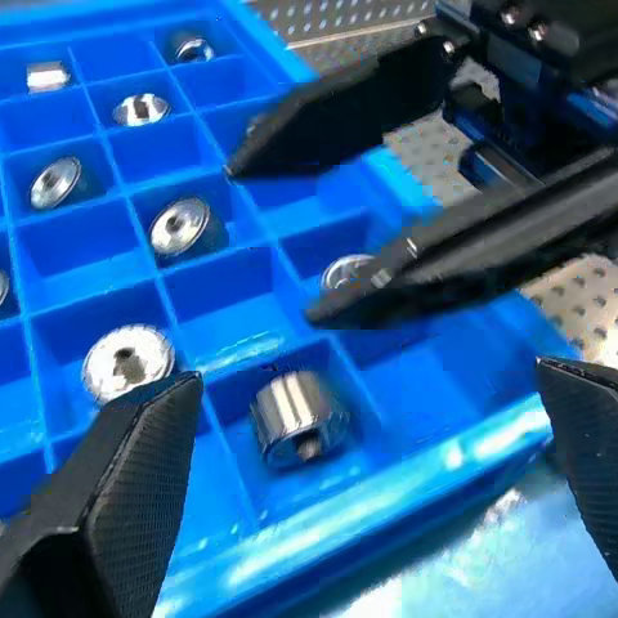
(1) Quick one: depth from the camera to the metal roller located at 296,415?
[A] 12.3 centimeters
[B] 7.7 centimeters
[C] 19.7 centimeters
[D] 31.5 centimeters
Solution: [C] 19.7 centimeters
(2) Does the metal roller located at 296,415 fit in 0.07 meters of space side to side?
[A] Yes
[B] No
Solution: [A] Yes
